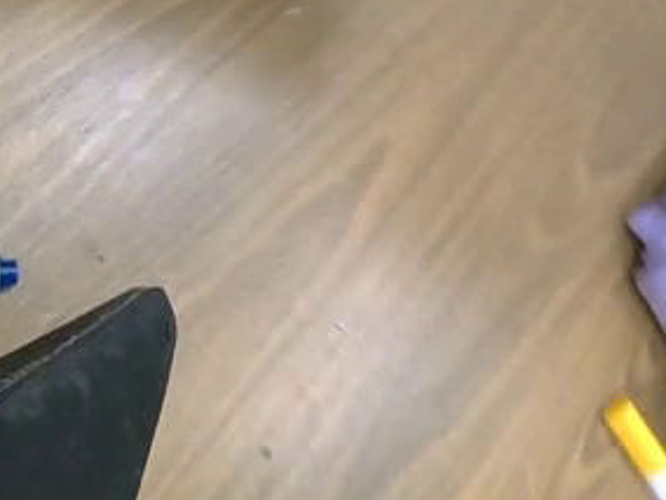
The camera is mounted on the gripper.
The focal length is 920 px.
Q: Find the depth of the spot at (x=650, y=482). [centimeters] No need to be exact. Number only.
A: 34
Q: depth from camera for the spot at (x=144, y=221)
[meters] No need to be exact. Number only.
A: 0.28
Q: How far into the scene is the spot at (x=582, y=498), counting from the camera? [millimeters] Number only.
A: 331
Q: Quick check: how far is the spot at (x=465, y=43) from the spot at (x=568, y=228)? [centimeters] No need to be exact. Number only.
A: 8
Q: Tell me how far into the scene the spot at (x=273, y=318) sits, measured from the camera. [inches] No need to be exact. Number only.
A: 11
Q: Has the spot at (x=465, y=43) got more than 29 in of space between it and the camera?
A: no
